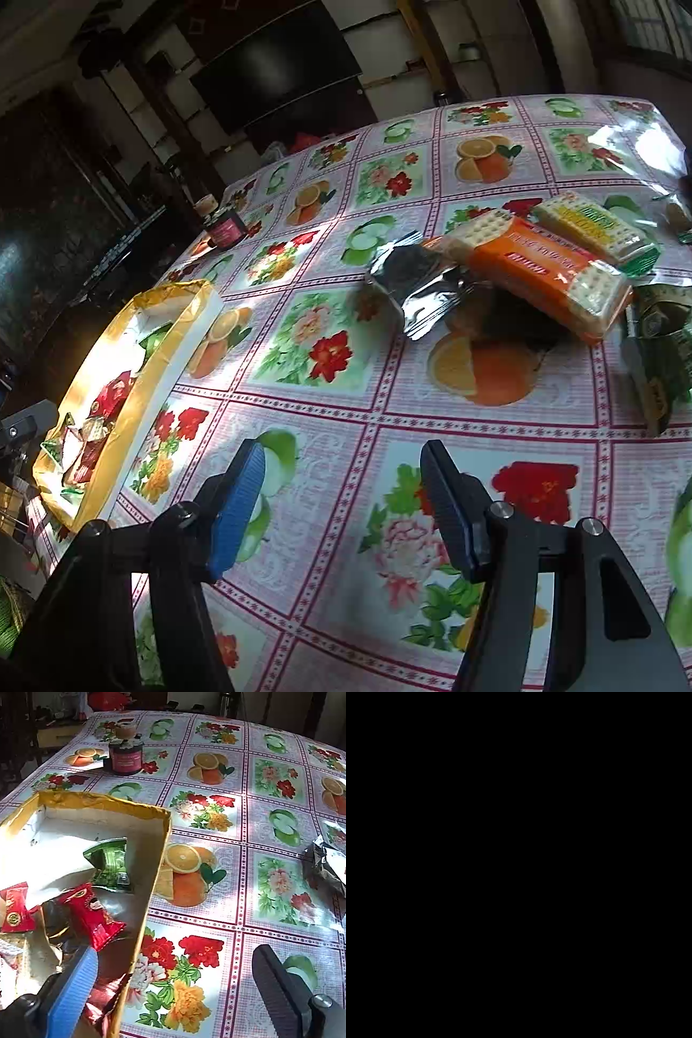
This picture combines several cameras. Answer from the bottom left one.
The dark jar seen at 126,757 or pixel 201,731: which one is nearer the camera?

The dark jar seen at 126,757

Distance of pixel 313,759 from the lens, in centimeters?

44.5 cm

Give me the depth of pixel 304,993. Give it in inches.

2.8 in

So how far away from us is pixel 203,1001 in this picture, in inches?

7.4 in

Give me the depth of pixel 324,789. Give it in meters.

0.401 m

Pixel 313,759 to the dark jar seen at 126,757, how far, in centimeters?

36.9 cm

